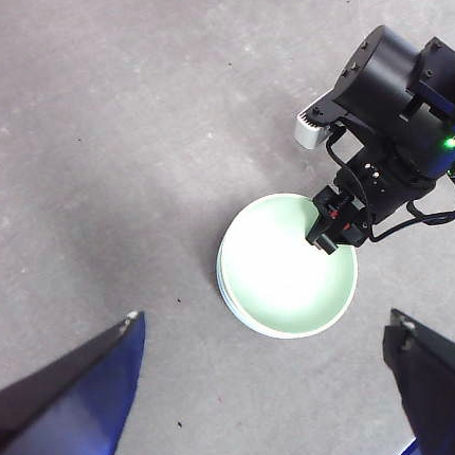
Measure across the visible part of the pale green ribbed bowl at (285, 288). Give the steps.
True size ≈ 14.1 cm
Edges: (236, 217), (332, 323)
Apparent size = √((332 − 236)² + (323 − 217)²) = 143 px
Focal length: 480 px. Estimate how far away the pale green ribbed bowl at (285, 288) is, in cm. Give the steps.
Depth = focal length × true size / apparent size = 480 × 14.1 / 143 = 47.3 cm
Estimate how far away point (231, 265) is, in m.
0.484
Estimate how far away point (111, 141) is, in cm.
60.0
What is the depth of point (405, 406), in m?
0.117
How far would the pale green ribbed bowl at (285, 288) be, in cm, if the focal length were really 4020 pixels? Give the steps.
Depth = focal length × true size / apparent size = 4020 × 14.1 / 143 = 396.4 cm
